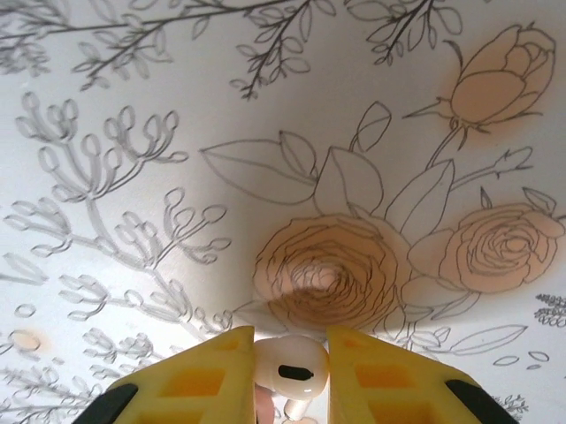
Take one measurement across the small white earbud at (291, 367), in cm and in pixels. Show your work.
Actual size ≈ 1.8 cm
Endpoints: (291, 335), (291, 399)
Size in pixels = 399 - 335 = 64 px
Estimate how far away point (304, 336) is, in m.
0.099
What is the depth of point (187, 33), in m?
0.064
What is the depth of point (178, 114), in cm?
7.1
